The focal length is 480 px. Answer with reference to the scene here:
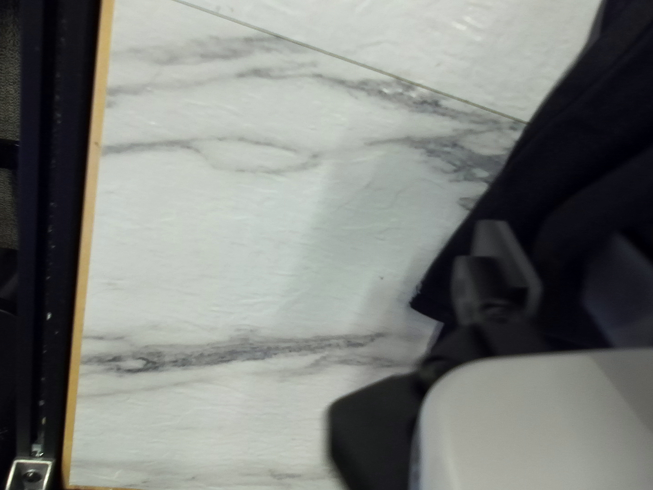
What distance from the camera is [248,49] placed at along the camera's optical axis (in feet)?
0.54

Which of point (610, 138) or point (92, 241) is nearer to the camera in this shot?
point (610, 138)

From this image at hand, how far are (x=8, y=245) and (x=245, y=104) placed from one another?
1274mm

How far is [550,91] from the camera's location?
182 millimetres

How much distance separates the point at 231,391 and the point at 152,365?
0.04 m

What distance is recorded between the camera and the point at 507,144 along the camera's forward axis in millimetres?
193

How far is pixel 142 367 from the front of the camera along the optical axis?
24.0 centimetres

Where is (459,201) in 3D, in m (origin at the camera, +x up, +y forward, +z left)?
(0.019, 0.206, -0.058)

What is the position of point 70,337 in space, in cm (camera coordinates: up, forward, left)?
(-4.3, 23.0, 11.9)

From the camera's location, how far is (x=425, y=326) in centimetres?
24.7

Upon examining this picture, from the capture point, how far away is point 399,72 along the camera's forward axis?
0.17 metres

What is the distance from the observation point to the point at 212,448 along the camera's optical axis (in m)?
0.28

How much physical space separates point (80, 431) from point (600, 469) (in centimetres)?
26.9

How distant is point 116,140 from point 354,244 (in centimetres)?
10.2

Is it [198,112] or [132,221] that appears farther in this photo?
[132,221]

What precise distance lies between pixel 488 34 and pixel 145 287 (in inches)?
6.76

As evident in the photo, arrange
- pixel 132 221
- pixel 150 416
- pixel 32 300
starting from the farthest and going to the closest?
pixel 150 416 > pixel 32 300 > pixel 132 221

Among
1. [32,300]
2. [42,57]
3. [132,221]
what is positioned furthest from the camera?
[32,300]

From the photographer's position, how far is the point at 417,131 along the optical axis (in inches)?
7.33

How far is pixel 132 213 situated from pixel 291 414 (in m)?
0.15

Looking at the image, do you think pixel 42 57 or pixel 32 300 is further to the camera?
pixel 32 300

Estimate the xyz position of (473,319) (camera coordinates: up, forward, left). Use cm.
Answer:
(-1.8, 11.4, -3.6)

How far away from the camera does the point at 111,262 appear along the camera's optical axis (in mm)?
204
